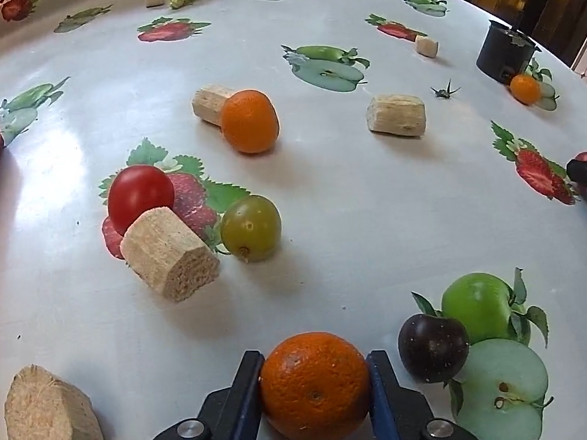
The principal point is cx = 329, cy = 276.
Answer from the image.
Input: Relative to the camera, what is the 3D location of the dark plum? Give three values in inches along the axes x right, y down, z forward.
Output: (1.7, 1.1, 4.8)
